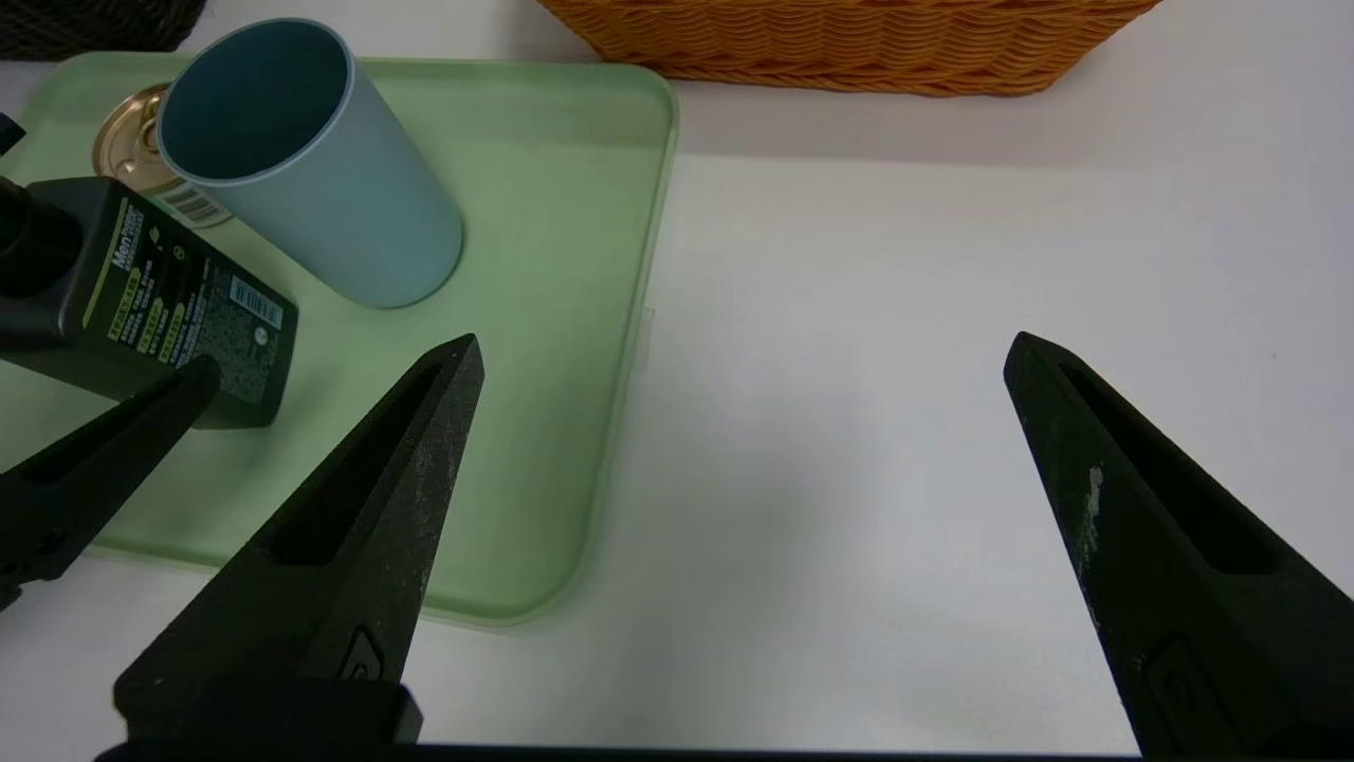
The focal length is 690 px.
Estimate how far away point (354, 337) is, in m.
0.318
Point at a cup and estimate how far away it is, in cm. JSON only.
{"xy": [345, 192], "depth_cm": 24.3}
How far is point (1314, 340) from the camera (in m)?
0.264
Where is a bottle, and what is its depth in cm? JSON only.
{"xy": [129, 300], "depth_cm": 23.6}
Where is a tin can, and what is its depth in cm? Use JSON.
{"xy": [129, 162], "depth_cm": 32.9}
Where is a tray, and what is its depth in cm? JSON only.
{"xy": [543, 135], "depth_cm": 34.6}
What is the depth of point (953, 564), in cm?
25.3
